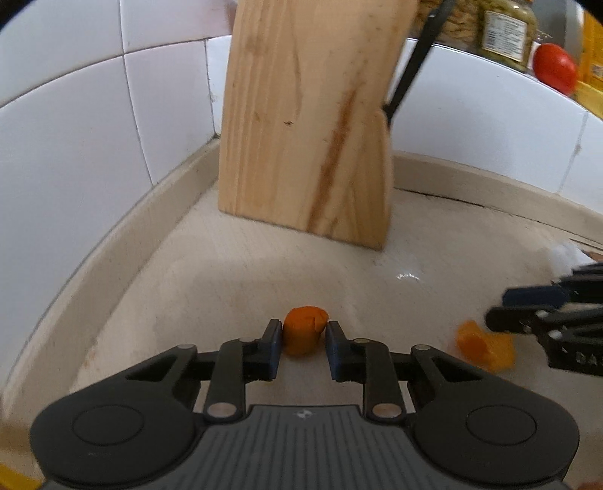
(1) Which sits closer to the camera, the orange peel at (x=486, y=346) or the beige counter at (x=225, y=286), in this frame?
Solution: The orange peel.
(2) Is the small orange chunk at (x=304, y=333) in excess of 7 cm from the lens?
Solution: Yes.
